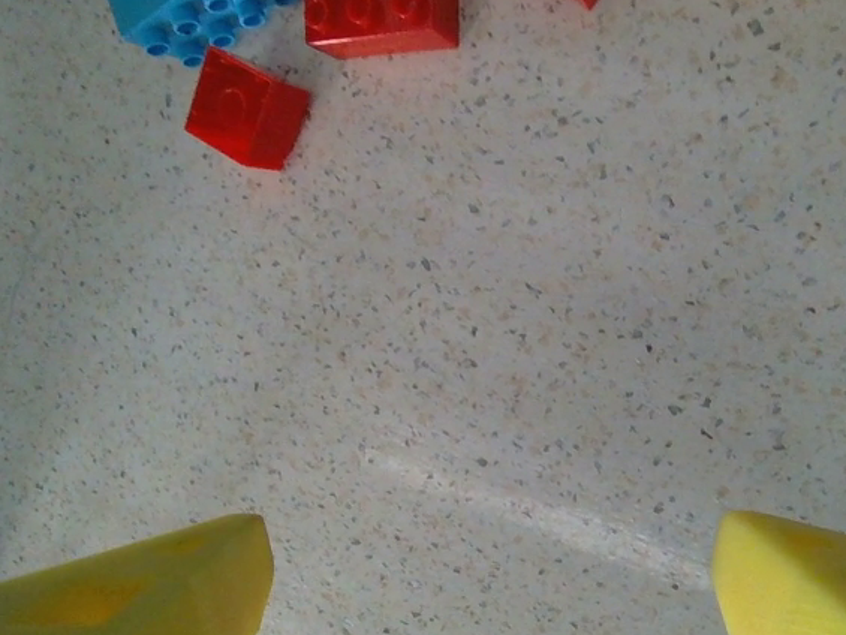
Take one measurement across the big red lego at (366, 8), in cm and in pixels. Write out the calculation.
Real size ~ 4.9 cm
Opposite edges: (304, 8), (457, 8)
Apparent size = 457 - 304 = 153 px
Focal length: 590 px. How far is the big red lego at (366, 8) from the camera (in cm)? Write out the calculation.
Depth = focal length * real size / apparent size = 590 * 4.9 / 153 = 18.9 cm
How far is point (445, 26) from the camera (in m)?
0.18
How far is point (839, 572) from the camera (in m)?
0.07
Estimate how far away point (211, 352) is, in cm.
25.5
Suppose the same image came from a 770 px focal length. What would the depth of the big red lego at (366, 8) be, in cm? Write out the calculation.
Depth = focal length * real size / apparent size = 770 * 4.9 / 153 = 24.7 cm
